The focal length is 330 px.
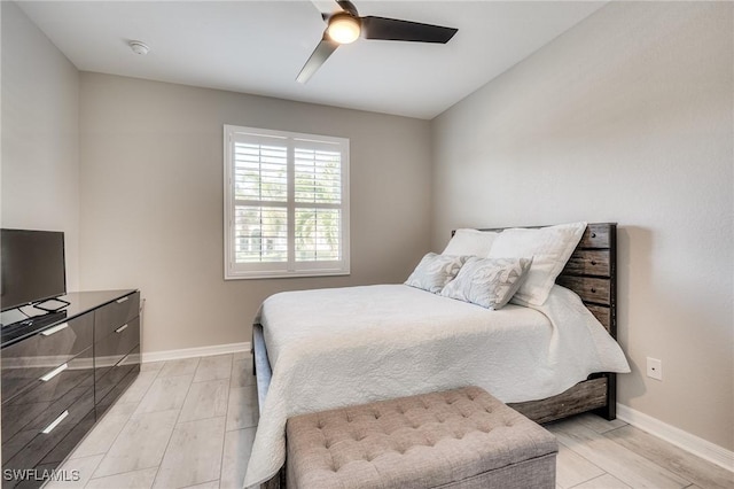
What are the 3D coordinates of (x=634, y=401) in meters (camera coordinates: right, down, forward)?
(1.63, 0.96, 2.02)

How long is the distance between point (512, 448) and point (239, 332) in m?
2.89

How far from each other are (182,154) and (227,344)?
1929 millimetres

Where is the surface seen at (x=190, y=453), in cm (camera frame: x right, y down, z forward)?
(-93, 111, 175)

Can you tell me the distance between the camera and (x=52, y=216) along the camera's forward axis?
250 cm

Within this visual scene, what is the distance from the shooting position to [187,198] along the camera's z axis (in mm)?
3227

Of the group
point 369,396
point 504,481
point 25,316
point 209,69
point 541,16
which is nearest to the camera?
point 504,481

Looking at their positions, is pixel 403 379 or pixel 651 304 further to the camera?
pixel 651 304

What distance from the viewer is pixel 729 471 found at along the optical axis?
62.9 inches

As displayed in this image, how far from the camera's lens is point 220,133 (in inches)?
131

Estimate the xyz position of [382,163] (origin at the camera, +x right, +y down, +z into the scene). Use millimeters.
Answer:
(187, -975, 3998)

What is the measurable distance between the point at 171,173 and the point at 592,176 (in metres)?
3.53

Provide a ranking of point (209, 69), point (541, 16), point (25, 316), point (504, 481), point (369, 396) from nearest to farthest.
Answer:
point (504, 481), point (369, 396), point (25, 316), point (541, 16), point (209, 69)

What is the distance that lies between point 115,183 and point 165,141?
0.58 m

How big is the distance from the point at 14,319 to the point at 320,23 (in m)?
2.50

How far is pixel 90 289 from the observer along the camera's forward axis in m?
2.95

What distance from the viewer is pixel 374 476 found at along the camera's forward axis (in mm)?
1010

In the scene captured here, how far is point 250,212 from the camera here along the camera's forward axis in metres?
3.41

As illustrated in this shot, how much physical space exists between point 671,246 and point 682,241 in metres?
0.06

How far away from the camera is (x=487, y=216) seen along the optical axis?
3252 mm

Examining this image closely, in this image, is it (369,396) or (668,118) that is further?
(668,118)

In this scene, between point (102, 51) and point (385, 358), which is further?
point (102, 51)

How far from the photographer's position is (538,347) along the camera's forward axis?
1854mm
